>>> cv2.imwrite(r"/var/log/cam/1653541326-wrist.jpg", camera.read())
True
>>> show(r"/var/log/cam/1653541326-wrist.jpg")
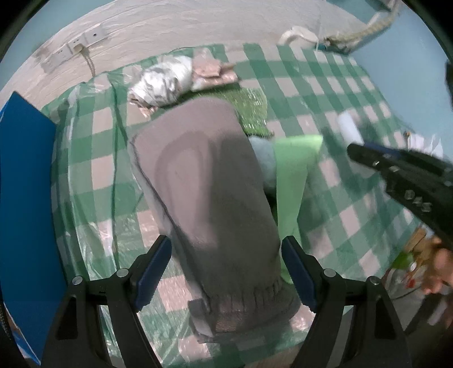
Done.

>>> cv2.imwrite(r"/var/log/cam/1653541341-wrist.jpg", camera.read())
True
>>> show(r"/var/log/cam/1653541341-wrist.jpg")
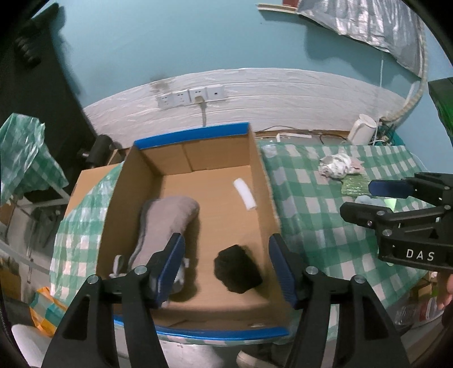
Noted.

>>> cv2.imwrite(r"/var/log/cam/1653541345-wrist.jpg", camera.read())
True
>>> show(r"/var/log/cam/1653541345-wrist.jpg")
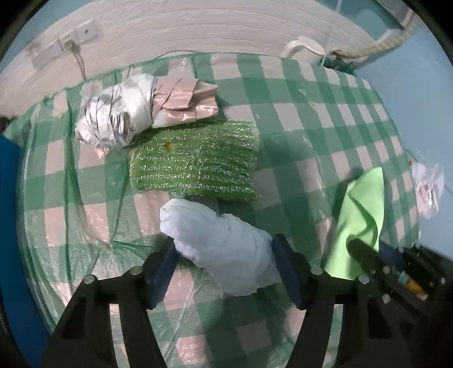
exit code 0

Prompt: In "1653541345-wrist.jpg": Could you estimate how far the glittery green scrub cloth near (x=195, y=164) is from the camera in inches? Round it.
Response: 5 inches

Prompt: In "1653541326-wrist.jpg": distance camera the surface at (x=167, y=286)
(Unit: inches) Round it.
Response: 6 inches

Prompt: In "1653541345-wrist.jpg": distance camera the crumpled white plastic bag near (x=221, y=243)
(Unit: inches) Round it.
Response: 4 inches

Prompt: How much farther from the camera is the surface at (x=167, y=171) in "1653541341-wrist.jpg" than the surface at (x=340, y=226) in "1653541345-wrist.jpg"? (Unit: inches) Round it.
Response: 9 inches

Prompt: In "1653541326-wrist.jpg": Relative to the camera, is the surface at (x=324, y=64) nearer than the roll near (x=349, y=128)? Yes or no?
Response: no

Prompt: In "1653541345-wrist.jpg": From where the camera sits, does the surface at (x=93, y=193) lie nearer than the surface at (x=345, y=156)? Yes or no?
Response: yes

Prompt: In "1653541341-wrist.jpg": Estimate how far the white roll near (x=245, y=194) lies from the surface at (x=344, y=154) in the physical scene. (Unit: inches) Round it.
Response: 10 inches

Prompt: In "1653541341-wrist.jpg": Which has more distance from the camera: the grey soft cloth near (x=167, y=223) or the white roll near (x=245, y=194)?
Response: the white roll

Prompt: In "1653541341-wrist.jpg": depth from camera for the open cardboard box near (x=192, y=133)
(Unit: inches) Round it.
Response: 11 inches

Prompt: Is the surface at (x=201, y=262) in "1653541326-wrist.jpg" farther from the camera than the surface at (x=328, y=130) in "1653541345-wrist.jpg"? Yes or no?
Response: no

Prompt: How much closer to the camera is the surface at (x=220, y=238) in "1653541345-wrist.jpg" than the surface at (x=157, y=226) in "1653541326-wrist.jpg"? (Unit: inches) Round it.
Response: 2 inches

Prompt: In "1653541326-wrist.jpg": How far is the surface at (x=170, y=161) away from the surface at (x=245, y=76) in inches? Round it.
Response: 6 inches

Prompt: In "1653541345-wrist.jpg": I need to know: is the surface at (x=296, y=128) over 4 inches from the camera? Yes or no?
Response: yes

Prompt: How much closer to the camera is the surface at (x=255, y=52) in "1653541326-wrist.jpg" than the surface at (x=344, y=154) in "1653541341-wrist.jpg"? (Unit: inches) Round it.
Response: 5 inches

